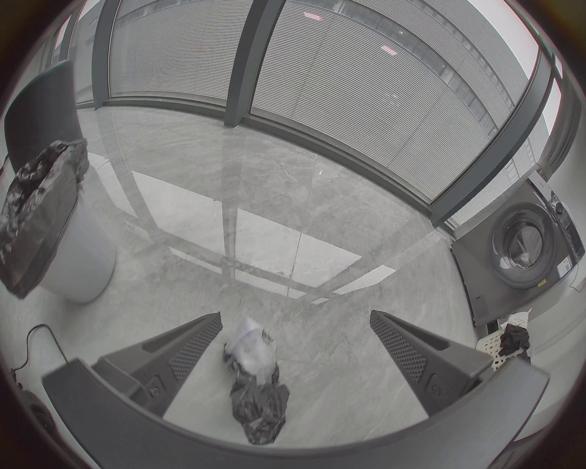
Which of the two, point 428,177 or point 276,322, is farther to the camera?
point 428,177

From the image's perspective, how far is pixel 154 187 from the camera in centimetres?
36.3

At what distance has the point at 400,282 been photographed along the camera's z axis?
47.8 cm

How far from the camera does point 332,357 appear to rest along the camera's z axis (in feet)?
0.935

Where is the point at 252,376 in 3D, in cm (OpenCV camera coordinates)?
(-5.9, 20.8, 17.6)

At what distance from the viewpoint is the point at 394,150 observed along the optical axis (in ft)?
2.544

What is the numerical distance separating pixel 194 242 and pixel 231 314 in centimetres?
18.4

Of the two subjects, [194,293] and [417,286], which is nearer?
[194,293]

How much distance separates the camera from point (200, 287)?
0.284m

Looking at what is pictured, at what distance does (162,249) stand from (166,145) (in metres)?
0.497

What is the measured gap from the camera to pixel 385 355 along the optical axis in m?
0.316

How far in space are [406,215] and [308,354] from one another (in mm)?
895

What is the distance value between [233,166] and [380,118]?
2.615 ft

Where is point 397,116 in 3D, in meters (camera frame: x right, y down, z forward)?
(0.564, -0.633, 0.617)

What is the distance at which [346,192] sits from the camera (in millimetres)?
673

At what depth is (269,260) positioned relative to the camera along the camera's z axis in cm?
37.2

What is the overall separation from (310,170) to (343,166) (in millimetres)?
277

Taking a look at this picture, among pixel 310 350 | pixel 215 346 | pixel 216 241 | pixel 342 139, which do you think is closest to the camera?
pixel 215 346

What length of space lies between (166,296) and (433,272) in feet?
3.266

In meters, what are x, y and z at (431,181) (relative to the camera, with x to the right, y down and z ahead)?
(0.975, -0.373, 0.843)

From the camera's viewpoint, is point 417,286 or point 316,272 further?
point 417,286

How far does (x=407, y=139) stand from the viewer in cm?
69.3

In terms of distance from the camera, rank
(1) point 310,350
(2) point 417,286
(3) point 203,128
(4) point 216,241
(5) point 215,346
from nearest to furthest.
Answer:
1. (5) point 215,346
2. (1) point 310,350
3. (4) point 216,241
4. (2) point 417,286
5. (3) point 203,128
